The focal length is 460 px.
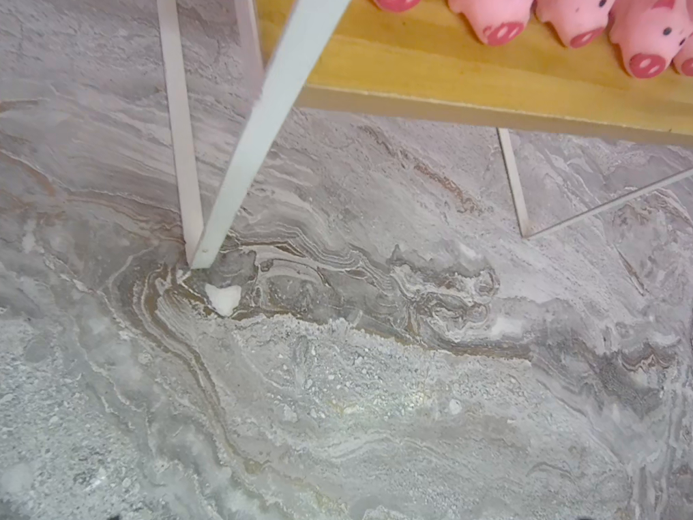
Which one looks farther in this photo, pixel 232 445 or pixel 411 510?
pixel 411 510

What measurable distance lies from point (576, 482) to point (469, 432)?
112mm

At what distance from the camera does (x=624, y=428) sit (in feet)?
1.313

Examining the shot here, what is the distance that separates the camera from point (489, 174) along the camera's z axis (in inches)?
16.05

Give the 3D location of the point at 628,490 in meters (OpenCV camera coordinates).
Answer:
(0.240, 0.185, 0.382)

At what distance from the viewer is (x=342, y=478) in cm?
27.6

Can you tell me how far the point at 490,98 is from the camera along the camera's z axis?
0.575ft

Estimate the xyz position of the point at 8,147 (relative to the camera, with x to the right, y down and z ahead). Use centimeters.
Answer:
(-17.9, -5.5, 24.5)

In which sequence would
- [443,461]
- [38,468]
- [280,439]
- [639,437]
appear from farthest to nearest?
[639,437] → [443,461] → [280,439] → [38,468]

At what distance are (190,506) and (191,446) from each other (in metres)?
0.028

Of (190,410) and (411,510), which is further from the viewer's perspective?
(411,510)

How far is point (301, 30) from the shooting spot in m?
0.112

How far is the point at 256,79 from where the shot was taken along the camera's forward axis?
0.442ft

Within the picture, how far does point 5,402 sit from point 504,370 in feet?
1.048

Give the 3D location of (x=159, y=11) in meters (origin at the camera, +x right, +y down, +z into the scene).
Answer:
(-0.121, -0.149, 0.305)

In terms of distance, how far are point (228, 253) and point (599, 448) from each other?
1.109 ft

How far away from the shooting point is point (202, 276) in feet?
0.892

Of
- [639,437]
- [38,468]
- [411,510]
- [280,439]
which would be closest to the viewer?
[38,468]

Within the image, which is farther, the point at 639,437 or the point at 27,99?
the point at 639,437

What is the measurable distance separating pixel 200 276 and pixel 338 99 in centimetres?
15.9

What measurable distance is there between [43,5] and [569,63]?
0.945ft

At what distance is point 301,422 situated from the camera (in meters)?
0.274

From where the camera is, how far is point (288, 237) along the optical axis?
304mm
